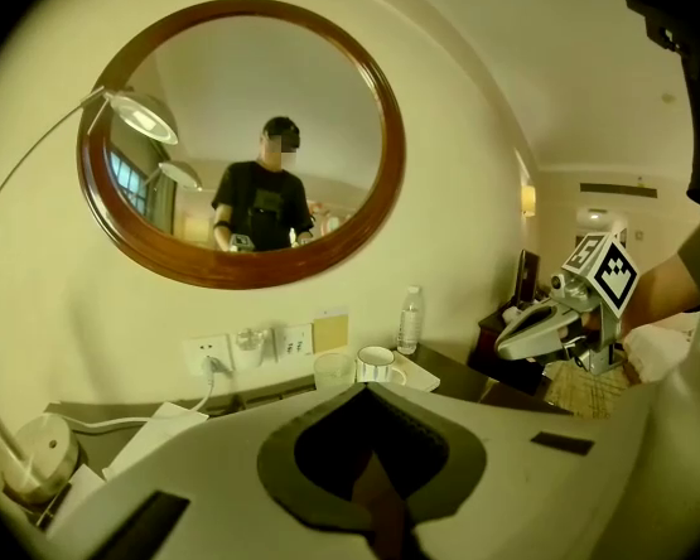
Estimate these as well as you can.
Input: How far away from the viewer does the surface at (347,310) sit?
Output: Maybe 508 millimetres.
Input: Quick check: how far is the surface at (347,310) from the surface at (375,120)?
Output: Approximately 550 millimetres.
Input: Tell me which of the surface at (437,341) and the surface at (375,120) is more distant from the lens.
Output: The surface at (437,341) is further away.
Input: What's the depth to the surface at (194,251)?
Output: Roughly 291 millimetres from the viewpoint.
Input: Identify the one closer to the camera: the surface at (259,199) or the surface at (312,328).
Output: The surface at (259,199), I think.
